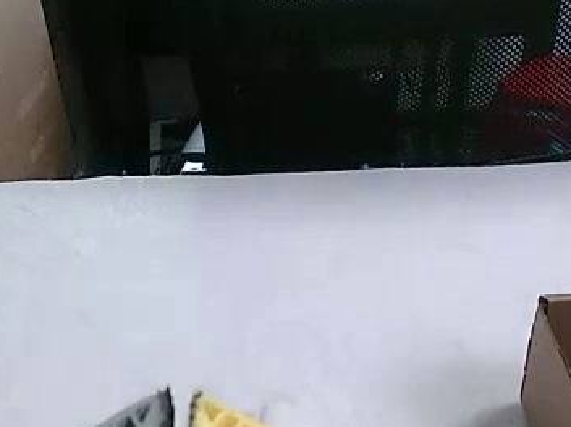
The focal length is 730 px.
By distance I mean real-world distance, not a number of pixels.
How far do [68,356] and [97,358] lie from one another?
16mm

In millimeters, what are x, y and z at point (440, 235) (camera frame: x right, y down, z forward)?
(95, 14, 460)

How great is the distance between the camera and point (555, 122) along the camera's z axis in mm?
848

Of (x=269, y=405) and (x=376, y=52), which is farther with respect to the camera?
(x=376, y=52)

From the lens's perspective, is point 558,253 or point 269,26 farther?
point 269,26

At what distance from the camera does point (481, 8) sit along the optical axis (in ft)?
2.541

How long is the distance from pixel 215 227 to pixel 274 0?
15.11 inches

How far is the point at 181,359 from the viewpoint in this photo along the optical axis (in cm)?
37.1

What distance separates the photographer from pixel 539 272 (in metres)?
0.421

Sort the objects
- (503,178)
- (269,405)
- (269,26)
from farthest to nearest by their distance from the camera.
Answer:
(269,26) → (503,178) → (269,405)

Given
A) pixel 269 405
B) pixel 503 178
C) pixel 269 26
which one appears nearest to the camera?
pixel 269 405

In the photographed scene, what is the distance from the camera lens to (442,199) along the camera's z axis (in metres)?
0.498

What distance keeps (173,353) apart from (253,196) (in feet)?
0.557

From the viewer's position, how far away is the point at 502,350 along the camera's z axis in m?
0.367

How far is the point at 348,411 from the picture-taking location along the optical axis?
1.104 ft

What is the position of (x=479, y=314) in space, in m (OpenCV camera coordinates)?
(0.102, 0.053, 0.391)

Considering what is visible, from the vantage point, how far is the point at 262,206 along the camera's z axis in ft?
1.660

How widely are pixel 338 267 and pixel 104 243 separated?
0.510 feet

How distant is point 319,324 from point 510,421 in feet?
0.354

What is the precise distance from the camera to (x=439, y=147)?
2.867 feet

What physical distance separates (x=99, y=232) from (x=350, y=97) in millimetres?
435

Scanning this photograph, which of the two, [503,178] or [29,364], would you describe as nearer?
[29,364]

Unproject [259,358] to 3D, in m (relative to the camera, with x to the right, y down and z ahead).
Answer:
(-0.013, 0.074, 0.370)
